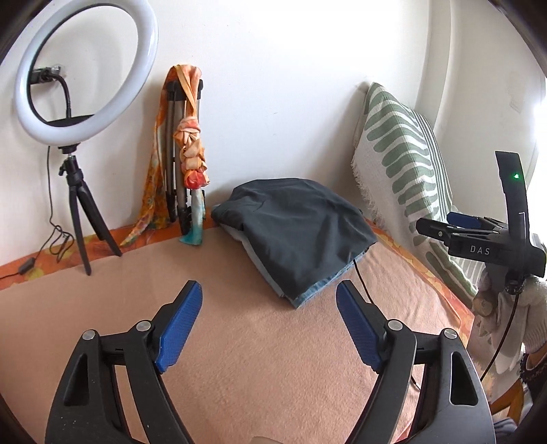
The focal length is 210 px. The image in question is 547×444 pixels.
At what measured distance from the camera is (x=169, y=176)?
363mm

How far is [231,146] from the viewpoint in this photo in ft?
1.457

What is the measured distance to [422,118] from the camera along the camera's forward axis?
69.3cm

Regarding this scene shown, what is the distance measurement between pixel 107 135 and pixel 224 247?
1.058 feet

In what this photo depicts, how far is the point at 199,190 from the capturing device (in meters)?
0.359

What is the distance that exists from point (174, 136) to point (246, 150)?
218mm

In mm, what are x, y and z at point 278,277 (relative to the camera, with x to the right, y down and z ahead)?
(12, 74, 305)

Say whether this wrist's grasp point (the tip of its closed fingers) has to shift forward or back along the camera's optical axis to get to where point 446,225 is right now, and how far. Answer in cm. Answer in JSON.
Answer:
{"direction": "forward", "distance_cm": 2.7}

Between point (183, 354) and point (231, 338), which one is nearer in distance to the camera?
point (183, 354)

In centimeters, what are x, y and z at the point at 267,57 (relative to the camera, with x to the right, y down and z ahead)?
(-0.5, -36.5, 34.7)

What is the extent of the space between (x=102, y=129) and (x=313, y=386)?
1.501ft

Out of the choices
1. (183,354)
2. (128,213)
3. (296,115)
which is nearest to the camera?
(183,354)

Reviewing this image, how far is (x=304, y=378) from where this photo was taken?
229mm

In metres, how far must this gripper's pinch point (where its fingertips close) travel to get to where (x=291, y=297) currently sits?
0.178

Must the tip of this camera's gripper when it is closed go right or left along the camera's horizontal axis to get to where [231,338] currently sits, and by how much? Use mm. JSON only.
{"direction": "left", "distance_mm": 54}

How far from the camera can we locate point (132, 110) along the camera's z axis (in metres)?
0.277

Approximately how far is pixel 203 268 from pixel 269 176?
315mm

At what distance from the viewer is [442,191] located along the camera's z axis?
2.298 ft

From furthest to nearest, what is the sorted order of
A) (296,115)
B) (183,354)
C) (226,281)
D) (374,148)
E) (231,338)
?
(374,148) > (296,115) > (226,281) > (231,338) > (183,354)

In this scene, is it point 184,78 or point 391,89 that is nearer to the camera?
point 184,78

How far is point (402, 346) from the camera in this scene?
0.056 metres

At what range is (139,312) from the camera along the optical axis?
0.258 metres

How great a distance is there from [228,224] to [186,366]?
0.857 ft

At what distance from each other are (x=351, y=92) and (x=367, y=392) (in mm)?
737

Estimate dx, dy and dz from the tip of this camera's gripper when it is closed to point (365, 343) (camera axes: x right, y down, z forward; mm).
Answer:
(39, 13, -60)

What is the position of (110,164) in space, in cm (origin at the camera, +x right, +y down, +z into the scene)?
(-30.8, -12.2, 30.8)

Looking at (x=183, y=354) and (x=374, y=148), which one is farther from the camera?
(x=374, y=148)
